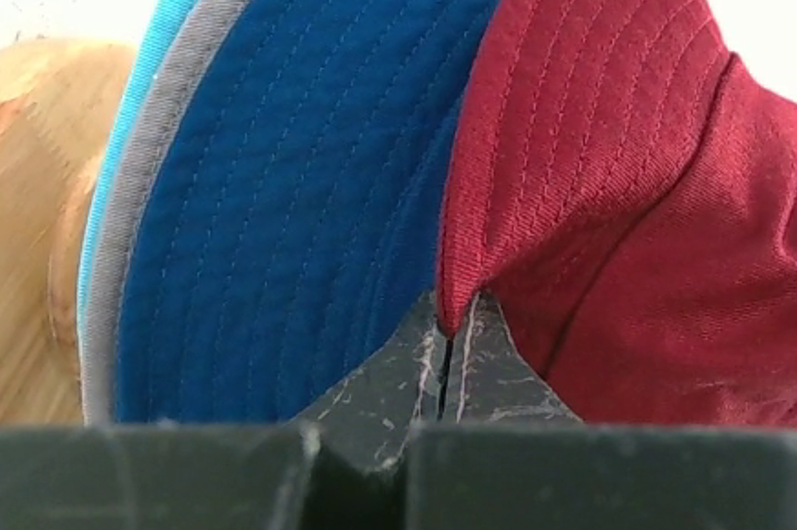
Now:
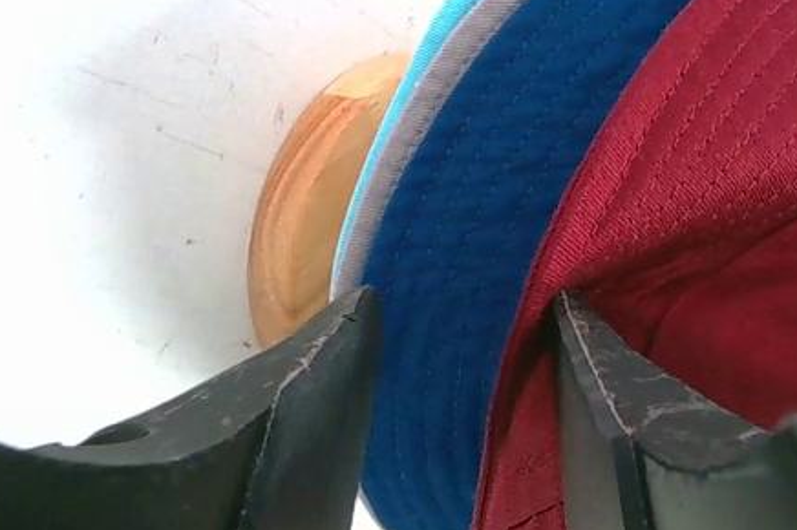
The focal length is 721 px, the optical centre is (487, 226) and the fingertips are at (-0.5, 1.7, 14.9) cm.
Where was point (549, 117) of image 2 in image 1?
[310, 101]
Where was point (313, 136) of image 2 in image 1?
out of view
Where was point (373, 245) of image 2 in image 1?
[131, 262]
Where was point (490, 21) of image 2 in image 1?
[230, 2]
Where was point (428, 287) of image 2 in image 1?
[205, 299]
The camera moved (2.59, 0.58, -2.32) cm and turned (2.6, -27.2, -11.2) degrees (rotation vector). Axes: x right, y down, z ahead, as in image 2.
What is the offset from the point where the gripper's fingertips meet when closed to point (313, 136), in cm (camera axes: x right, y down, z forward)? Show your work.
Match in image 1: out of view, so can't triangulate
Depth by eye ≈ 25.0 cm
Right of the camera = (x - centre x) * depth / focal length = (313 - 487) * 25.0 / 721 = -6.0 cm
Down from the camera = (y - centre y) * depth / focal length = (136 - 226) * 25.0 / 721 = -3.1 cm
Offset = (right, down, depth) - fingertips = (-6.0, -3.1, 25.0) - (-0.5, 1.7, 14.9) = (-5.5, -4.8, 10.1) cm
Is that point where the fingertips would close? no
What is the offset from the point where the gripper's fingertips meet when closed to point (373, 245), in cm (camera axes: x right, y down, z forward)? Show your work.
Match in image 1: (131, 262)
Lens distortion: small
With the camera's turn undone = (131, 262) rotated by (-2.6, 27.2, 11.2) degrees = (493, 259)
Parallax in x = 493 - 373 = 120 px
Pixels from centre = 493 - 487 = 6 px
Depth = (focal length * move right - pixels from centre * move ahead) / parallax = (721 * 2.59 - 6 * (-2.32)) / 120 = (1867.39 - (-13.92)) / 120 = 1881.31 / 120 = 15.7 cm
Right of the camera = (x - centre x) * depth / focal length = (373 - 487) * 15.7 / 721 = -2.5 cm
Down from the camera = (y - centre y) * depth / focal length = (245 - 226) * 15.7 / 721 = 0.4 cm
Offset = (right, down, depth) - fingertips = (-2.5, 0.4, 15.7) - (-0.5, 1.7, 14.9) = (-2.0, -1.3, 0.8) cm
Is that point where the fingertips would close? maybe
